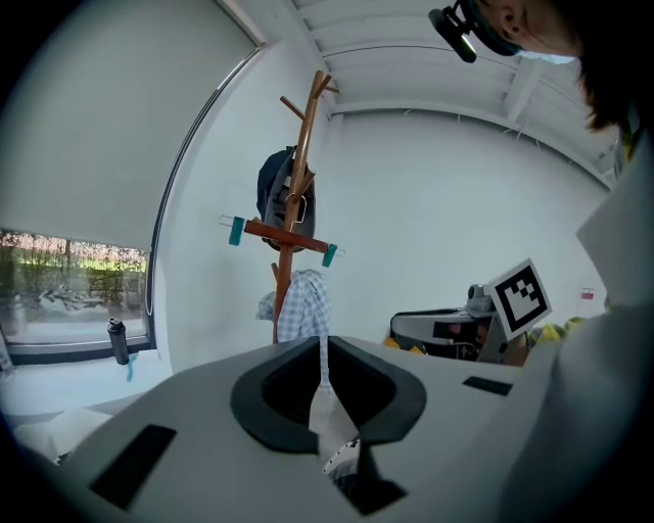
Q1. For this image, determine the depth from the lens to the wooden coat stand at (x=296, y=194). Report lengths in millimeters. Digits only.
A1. 344

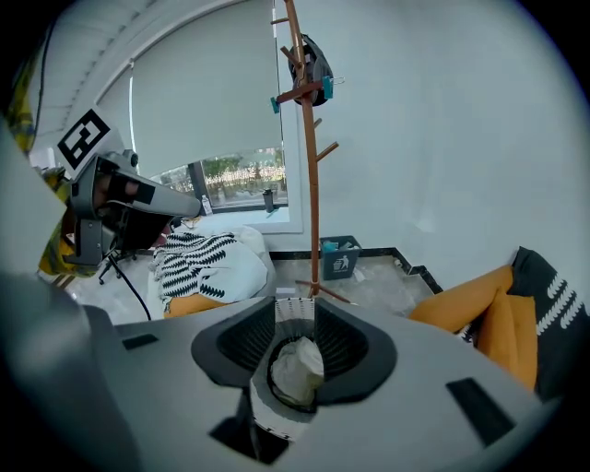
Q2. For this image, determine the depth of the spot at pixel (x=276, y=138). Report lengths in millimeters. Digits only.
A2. 933

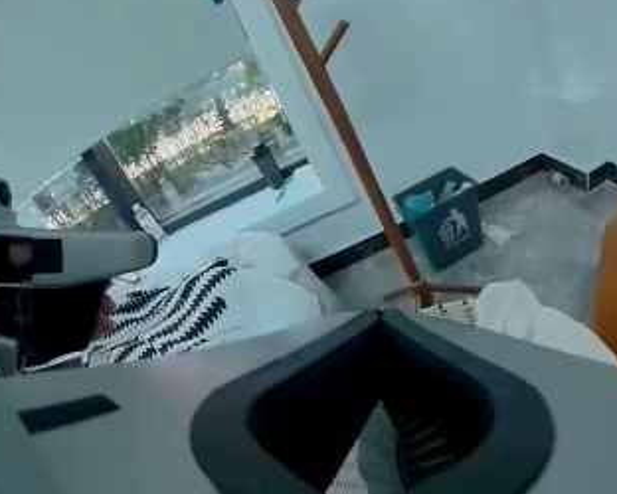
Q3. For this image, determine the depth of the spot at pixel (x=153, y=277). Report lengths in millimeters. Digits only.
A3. 1098

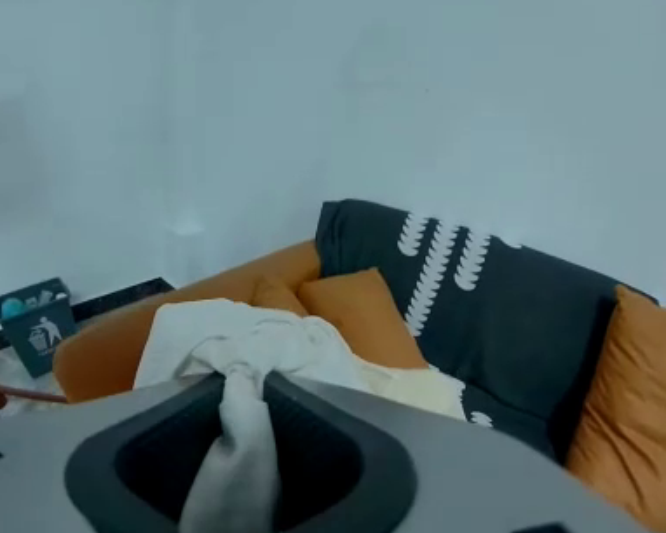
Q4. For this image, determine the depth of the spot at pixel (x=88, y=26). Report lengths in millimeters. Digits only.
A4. 446

